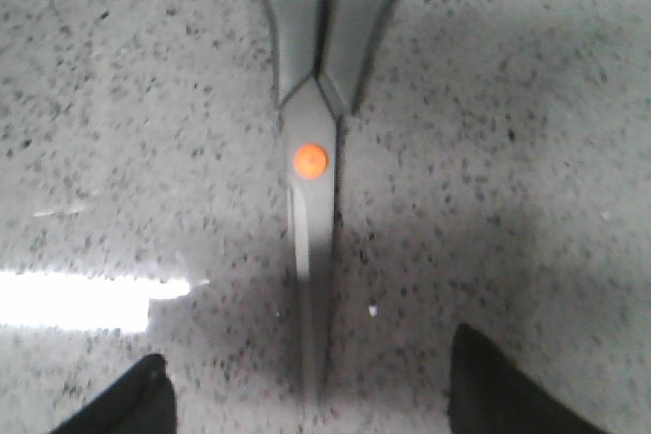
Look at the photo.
From the hand camera's perspective, the scissors at x=323, y=38 is offset from the gripper centerline by 7 cm up.
Measured along the approach axis, the fingertips are short of the scissors at x=323, y=38 by 7 cm.
